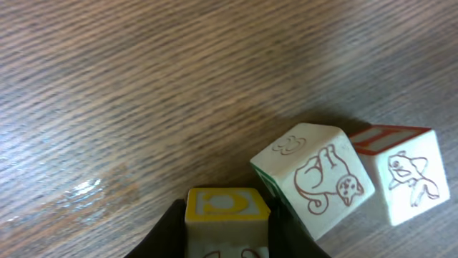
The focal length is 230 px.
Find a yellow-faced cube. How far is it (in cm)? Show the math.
Position in the image: (226, 218)
Opposite edges: (185, 222), (267, 222)
Size in the image = 267 - 185 = 82 px
Physical size ≈ 2.7 cm
Distance = focal length × physical size / size in the image = 230 × 2.7 / 82 = 7.6 cm
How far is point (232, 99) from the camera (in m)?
0.105
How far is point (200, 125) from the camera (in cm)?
10.3
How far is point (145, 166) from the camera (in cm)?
10.0
